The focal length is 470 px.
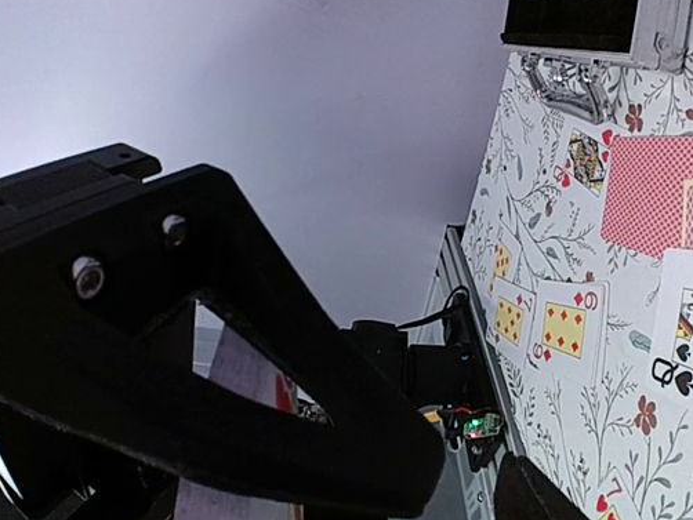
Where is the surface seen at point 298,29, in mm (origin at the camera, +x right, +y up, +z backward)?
(-54, 250, -469)

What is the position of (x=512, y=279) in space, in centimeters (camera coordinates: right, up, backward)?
(14.4, -1.7, -39.1)

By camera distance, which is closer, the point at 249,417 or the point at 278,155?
the point at 249,417

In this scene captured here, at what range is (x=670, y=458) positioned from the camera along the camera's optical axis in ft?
0.565

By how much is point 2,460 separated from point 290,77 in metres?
0.495

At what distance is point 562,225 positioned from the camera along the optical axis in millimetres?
310

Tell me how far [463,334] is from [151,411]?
0.460 meters

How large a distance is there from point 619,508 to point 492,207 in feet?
1.035

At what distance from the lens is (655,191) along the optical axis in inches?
8.10

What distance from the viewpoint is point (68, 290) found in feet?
0.205

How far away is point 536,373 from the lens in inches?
12.97

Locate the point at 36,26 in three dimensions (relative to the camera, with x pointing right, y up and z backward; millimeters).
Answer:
(-376, 274, -433)

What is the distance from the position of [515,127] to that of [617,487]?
31.6 cm

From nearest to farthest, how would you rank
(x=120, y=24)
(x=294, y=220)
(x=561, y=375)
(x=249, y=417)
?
(x=249, y=417) → (x=561, y=375) → (x=120, y=24) → (x=294, y=220)

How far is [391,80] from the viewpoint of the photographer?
50.7 centimetres

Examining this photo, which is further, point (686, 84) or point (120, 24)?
point (120, 24)

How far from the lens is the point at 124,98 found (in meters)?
0.502

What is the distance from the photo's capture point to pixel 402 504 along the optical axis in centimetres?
6.4

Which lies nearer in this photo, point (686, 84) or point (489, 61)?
point (686, 84)

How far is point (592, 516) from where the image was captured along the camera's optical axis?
0.735 feet

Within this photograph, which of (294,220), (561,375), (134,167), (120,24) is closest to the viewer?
(134,167)

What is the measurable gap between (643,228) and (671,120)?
2.33 inches

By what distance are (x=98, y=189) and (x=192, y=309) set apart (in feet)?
0.169
